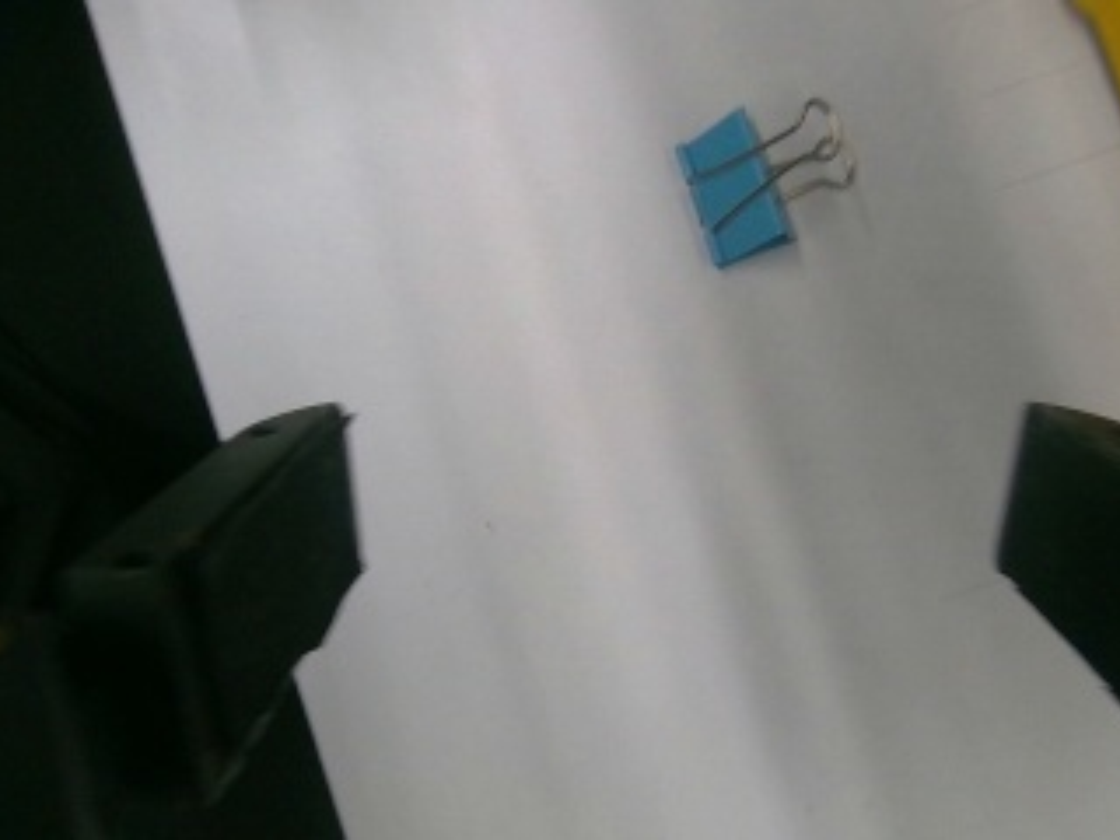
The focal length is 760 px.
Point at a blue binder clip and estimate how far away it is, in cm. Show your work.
Position in the image: (733, 176)
Edge pixels: (694, 202), (844, 144)
Span in pixels = √((844 - 694)² + (202 - 144)²) = 161 px
Actual span ≈ 5.5 cm
Depth = focal length × actual span / span in pixels = 760 × 5.5 / 161 = 26.0 cm
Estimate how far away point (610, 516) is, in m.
0.251
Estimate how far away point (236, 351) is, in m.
0.258
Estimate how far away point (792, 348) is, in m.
0.251
